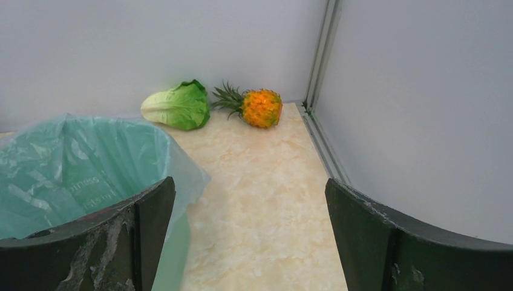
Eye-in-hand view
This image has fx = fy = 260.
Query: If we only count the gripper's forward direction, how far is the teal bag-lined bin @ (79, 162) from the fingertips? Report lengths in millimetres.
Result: Roughly 148 mm ahead of the tips.
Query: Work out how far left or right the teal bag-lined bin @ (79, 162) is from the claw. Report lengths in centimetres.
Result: Close to 25.5 cm to the left.
